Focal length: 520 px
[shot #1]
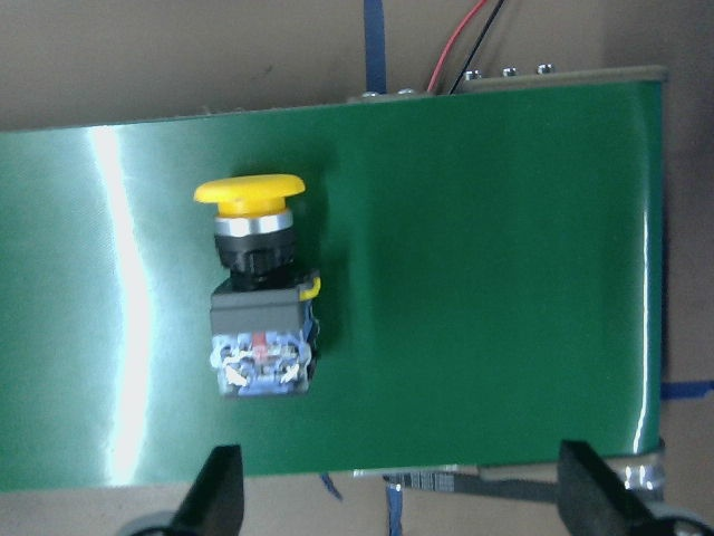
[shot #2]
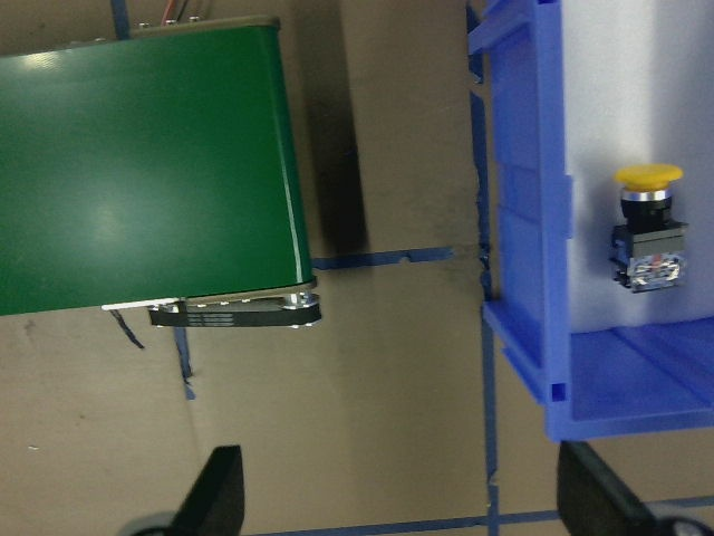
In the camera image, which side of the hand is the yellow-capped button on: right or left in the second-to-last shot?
Left.
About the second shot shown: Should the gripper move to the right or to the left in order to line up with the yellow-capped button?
Right.
